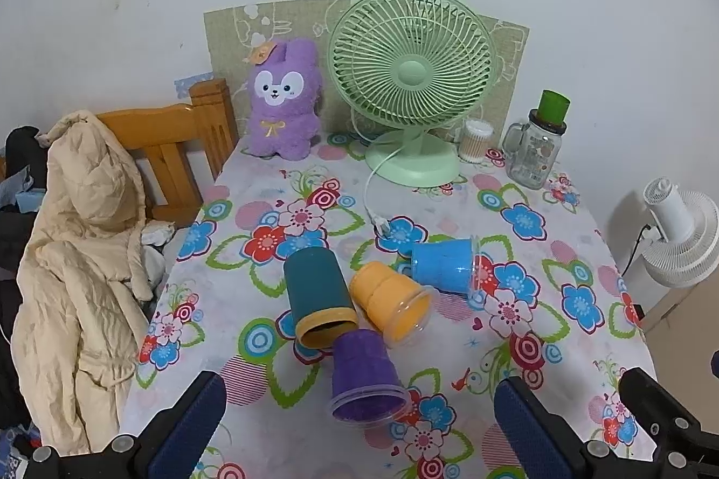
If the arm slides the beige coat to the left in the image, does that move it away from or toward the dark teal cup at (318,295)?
Away from
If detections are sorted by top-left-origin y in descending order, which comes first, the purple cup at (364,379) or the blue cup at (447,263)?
The purple cup
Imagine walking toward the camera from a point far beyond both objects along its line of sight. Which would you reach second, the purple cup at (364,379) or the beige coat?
The purple cup
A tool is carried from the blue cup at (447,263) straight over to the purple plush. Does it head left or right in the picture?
Left
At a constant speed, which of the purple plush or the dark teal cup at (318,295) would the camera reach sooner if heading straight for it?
The dark teal cup
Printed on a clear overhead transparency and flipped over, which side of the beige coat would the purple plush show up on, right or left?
Left
